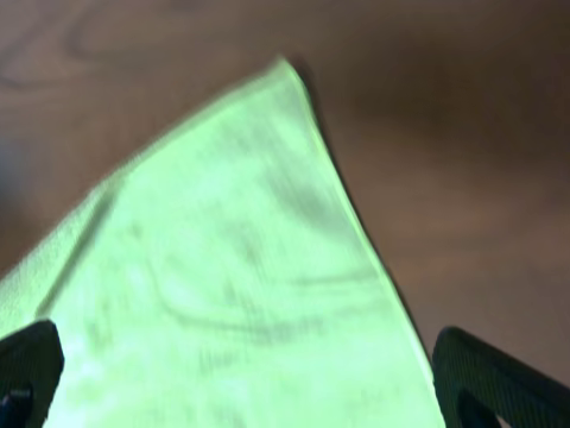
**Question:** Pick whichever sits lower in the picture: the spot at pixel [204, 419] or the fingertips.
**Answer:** The spot at pixel [204, 419] is lower in the picture.

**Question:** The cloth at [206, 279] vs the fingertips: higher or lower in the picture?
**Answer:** The cloth at [206, 279] is higher in the picture.

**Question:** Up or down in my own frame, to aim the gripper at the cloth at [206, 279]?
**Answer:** Go down.

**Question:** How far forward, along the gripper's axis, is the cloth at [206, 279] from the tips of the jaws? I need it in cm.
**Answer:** Roughly 15.4 cm ahead of the tips.

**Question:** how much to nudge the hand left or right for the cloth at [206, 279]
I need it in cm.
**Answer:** 2.7 cm left.

